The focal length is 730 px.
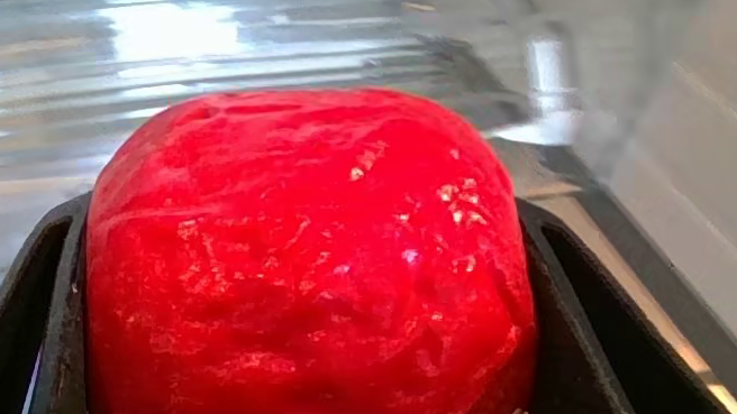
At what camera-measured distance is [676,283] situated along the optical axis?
432 millimetres

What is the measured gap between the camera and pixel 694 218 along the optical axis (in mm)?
417

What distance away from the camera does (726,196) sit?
0.397 meters

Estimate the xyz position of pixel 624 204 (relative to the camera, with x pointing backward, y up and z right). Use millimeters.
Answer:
(-464, 1, 148)

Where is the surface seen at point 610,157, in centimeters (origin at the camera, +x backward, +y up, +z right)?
(-47.0, 2.9, 14.2)

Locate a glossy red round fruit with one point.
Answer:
[307,307]

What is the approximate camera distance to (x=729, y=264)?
15.70 inches

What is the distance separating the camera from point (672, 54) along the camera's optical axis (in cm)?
41.7

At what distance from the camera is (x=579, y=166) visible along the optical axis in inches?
19.63

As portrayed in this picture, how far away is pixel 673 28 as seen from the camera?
16.23 inches

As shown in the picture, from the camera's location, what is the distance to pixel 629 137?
45.3cm
